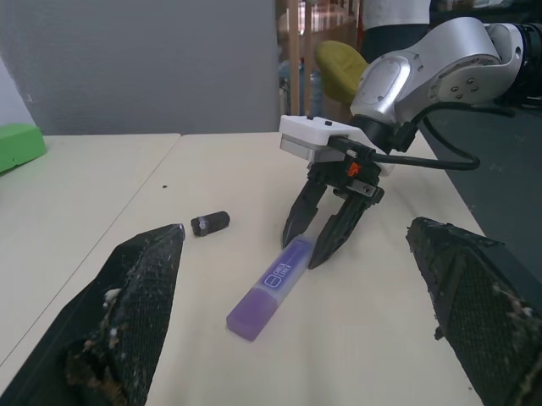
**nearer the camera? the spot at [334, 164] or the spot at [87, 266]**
spot at [334, 164]

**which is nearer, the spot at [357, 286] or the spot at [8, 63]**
spot at [357, 286]

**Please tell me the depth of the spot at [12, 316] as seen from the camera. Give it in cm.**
29.9

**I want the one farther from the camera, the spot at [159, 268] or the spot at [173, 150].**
spot at [173, 150]

